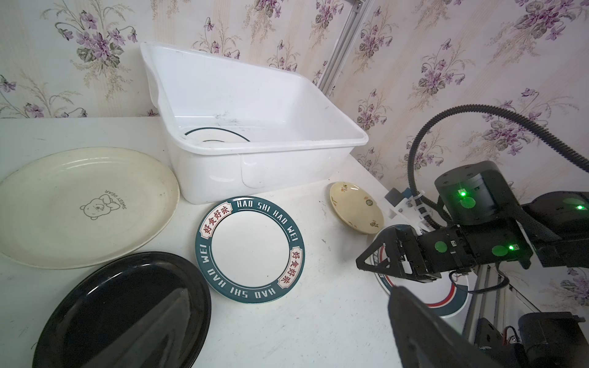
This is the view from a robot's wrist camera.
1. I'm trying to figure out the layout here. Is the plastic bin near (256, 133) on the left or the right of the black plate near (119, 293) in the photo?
right
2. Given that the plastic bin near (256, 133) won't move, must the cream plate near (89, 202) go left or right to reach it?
right
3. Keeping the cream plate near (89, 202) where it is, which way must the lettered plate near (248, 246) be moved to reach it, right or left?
left
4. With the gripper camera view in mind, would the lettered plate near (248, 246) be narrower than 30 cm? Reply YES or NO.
YES
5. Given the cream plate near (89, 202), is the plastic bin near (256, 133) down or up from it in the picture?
up
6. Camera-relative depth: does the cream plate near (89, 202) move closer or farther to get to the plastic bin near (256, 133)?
farther
